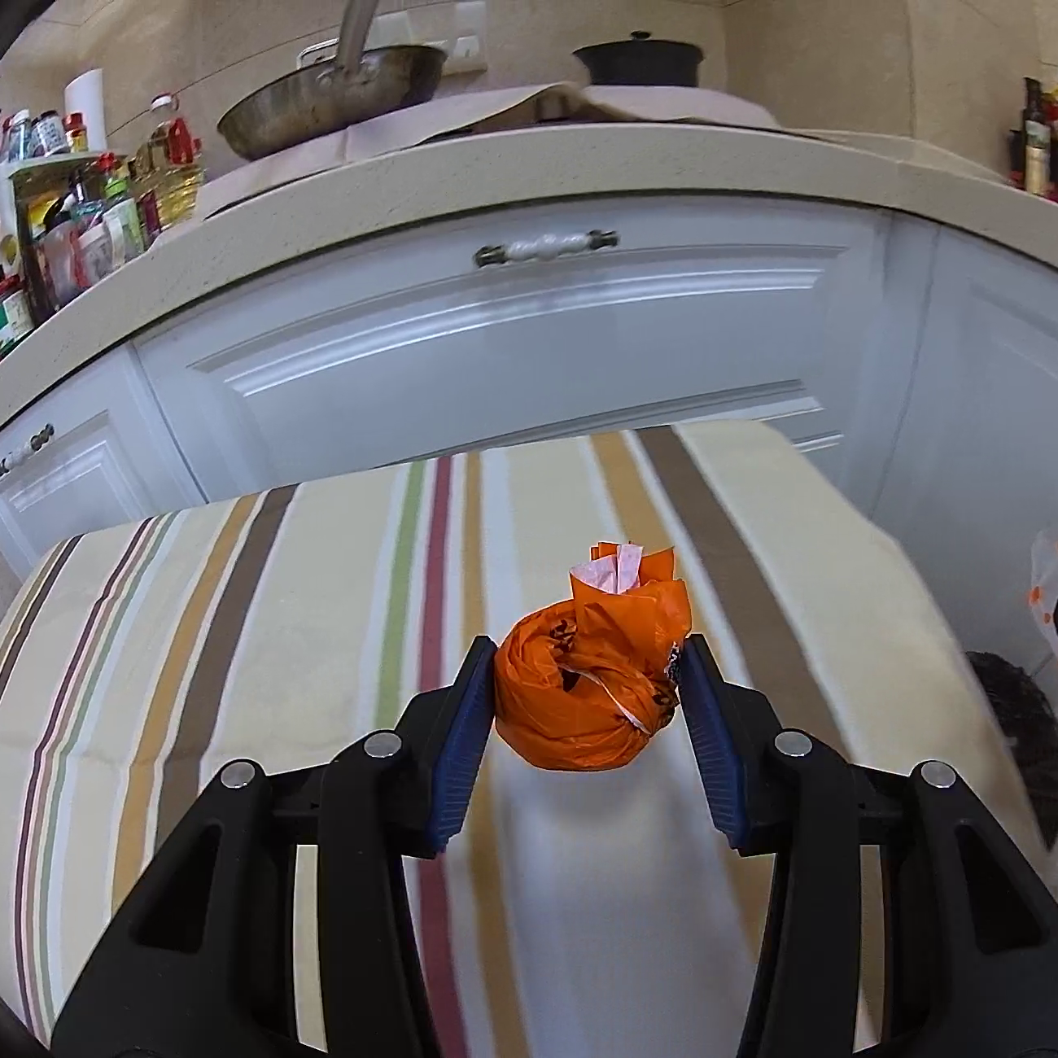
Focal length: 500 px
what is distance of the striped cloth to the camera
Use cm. 13.1 cm.
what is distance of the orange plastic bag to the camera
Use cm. 9.7 cm.
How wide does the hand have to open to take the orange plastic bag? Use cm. 3.6 cm.
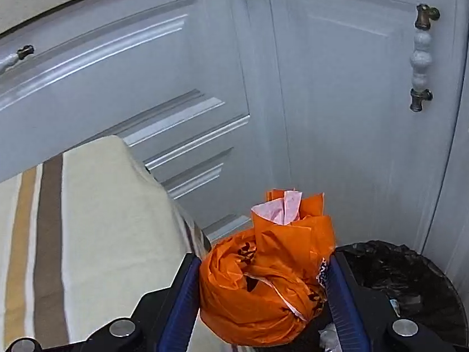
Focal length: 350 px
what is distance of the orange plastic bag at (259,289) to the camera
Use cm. 9.8 cm.
